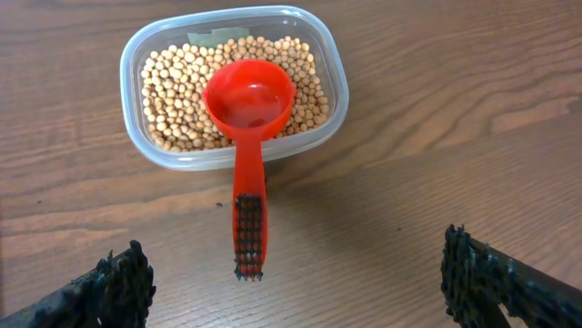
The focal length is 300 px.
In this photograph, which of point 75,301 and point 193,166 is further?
point 193,166

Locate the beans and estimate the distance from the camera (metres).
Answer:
[168,87], 0.224 metres

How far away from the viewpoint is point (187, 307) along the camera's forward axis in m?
0.235

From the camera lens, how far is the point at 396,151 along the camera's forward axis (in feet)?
0.956

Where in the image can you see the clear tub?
(186, 100)

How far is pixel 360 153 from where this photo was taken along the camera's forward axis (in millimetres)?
287

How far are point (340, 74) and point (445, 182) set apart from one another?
6.21 inches

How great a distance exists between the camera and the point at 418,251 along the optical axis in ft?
0.877

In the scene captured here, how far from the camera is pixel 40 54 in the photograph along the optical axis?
0.910ft

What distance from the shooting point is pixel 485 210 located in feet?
0.935

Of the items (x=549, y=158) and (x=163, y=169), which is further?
(x=549, y=158)

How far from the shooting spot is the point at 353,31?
0.325 metres

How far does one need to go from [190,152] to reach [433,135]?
9.40 inches

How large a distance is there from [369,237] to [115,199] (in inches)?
8.84

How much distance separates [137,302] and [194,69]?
0.190 metres

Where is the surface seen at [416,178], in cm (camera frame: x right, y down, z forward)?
(12.4, 1.5, 28.6)

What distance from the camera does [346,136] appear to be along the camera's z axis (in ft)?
0.951

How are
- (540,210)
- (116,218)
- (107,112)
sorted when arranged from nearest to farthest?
(116,218)
(107,112)
(540,210)

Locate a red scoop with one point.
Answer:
[247,108]

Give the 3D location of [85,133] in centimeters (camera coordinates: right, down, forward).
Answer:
(-18.1, -2.6, 26.2)
